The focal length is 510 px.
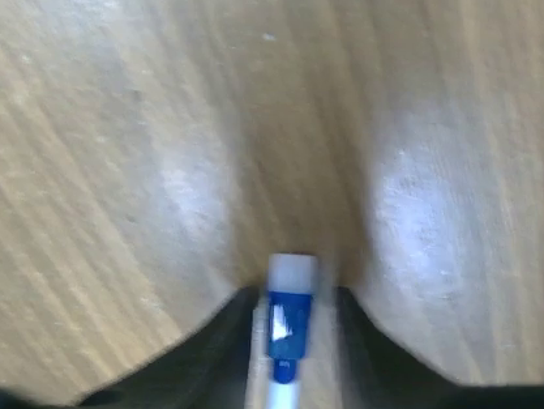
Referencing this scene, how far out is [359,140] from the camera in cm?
13.2

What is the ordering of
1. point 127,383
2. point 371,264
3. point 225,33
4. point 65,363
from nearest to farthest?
point 127,383 → point 225,33 → point 371,264 → point 65,363

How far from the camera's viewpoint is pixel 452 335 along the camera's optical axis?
153mm

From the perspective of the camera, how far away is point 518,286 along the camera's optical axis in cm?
14.5

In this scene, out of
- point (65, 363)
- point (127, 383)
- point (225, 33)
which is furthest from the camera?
point (65, 363)

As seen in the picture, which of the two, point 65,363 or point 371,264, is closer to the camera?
point 371,264

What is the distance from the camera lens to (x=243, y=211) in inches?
5.59

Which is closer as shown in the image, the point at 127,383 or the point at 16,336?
the point at 127,383

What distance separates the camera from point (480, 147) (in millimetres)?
130

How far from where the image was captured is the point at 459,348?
155mm

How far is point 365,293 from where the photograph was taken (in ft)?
0.490

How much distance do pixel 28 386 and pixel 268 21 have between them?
139 millimetres

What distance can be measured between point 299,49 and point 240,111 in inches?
0.83

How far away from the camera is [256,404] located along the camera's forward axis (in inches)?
6.68

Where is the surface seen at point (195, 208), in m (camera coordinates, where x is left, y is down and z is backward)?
(0.021, 0.001, -0.143)

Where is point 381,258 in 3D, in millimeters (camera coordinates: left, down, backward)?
(-31, 15, -144)

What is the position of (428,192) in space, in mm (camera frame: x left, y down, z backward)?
(-42, -3, -136)

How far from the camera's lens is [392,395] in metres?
0.071

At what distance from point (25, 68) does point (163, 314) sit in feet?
0.250

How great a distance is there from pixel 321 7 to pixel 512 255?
0.086 meters

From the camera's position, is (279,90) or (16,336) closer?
(279,90)

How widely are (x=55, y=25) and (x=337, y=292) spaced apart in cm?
9.6

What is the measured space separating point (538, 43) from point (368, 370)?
3.51 inches
